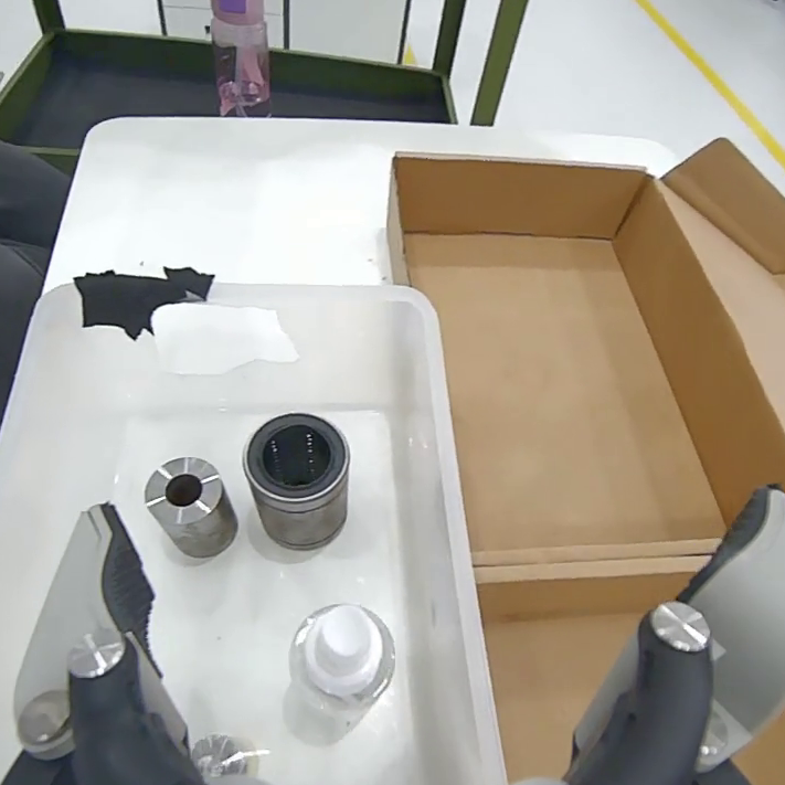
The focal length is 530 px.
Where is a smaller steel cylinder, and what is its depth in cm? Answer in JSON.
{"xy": [190, 507], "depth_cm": 26.4}
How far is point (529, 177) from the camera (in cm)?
41.6
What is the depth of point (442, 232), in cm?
45.1
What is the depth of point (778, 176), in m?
1.824
